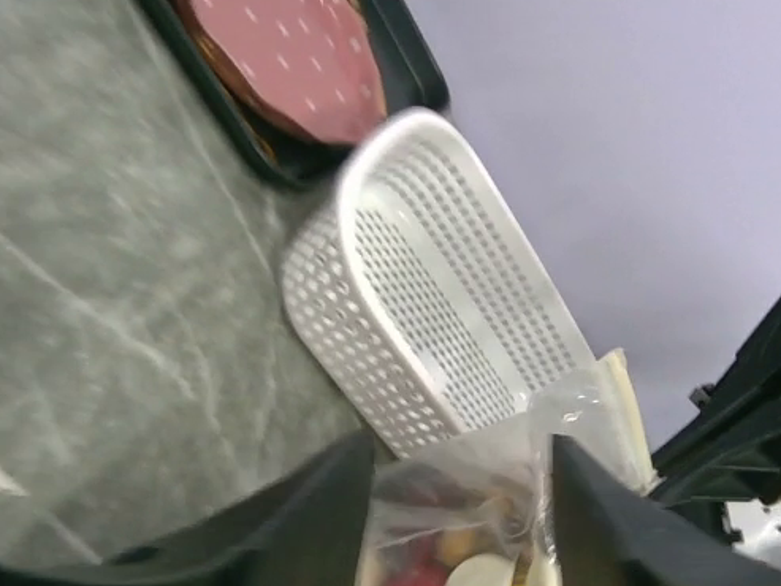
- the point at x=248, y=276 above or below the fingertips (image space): above
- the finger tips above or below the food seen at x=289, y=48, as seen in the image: below
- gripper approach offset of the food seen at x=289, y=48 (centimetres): 41
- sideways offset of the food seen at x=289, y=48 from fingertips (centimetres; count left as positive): +15
